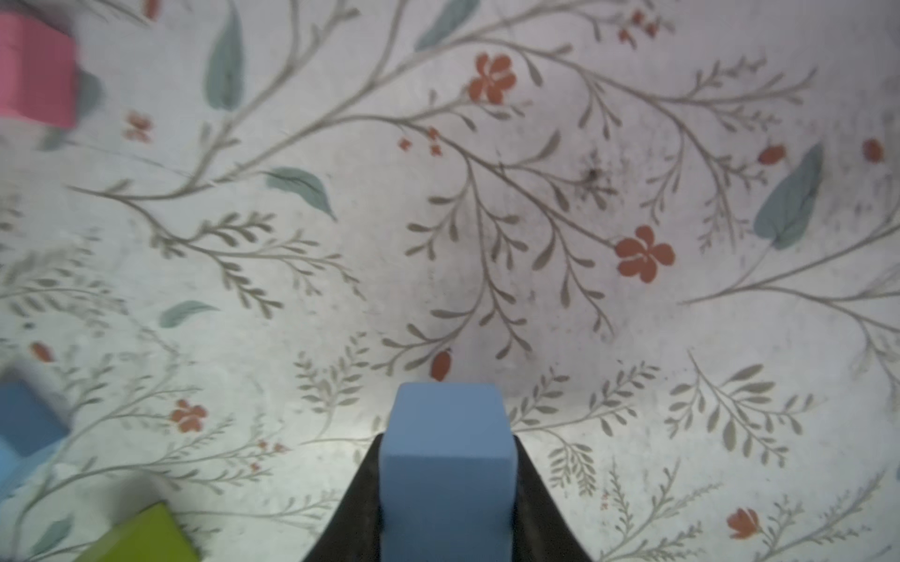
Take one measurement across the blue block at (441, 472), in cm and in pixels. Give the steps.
True span ≈ 3.0 cm
Edge pixels: (379, 472), (516, 472)
Span in the image = 516 − 379 = 137 px
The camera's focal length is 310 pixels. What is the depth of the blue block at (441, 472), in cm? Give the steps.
Distance = focal length × true span / span in the image = 310 × 3.0 / 137 = 6.8 cm
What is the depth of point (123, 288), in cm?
12.0
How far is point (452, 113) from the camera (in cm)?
10.7
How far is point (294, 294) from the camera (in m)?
0.117
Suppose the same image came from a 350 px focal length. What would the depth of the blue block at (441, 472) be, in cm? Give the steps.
Distance = focal length × true span / span in the image = 350 × 3.0 / 137 = 7.7 cm
